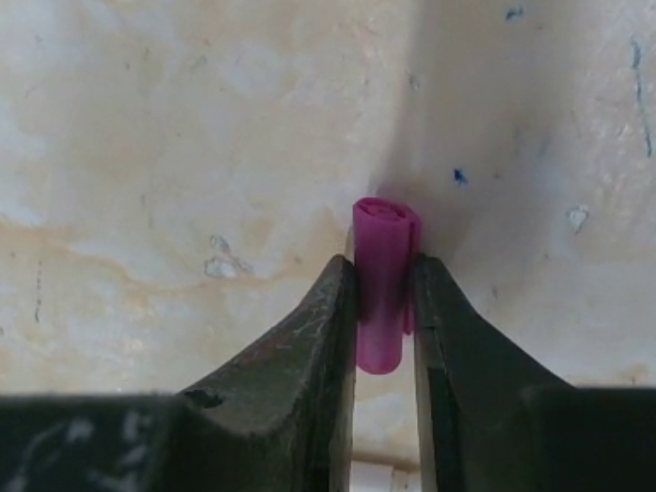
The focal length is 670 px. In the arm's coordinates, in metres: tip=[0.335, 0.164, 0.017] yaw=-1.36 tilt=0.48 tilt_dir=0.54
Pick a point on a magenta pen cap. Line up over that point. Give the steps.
Magenta pen cap: pixel (385, 249)
Where the gripper would land: (390, 259)
Error right in the picture ≈ 0.001 m
Error up in the picture ≈ 0.008 m
Picture right, in the arm's axes = (cos(yaw), sin(yaw)) = (cos(-1.36), sin(-1.36)) = (0.209, -0.978)
Picture up, in the arm's axes = (-sin(yaw), cos(yaw)) = (0.978, 0.209)
Move = error right * picture right + error up * picture up = 0.001 * (0.209, -0.978) + 0.008 * (0.978, 0.209) = (0.008, 0.001) m
New position = tip + move = (0.335, 0.164) + (0.008, 0.001) = (0.343, 0.165) m
Distance to move = sqrt(0.008^2 + 0.001^2) = 0.008 m
Lined up already (within 0.02 m)? 0.008 < 0.02, so yes
